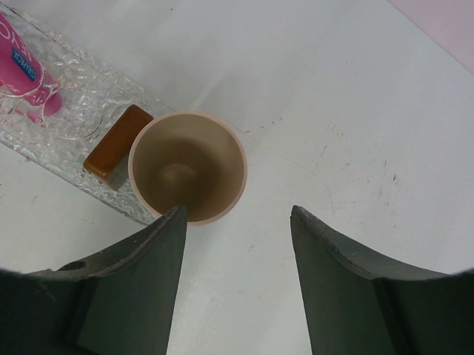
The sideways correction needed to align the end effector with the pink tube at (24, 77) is 14.8 centimetres left.
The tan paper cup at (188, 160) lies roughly 14.5 centimetres from the fingertips.
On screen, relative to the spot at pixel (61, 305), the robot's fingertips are higher.
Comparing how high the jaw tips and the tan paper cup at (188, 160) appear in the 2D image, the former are lower.
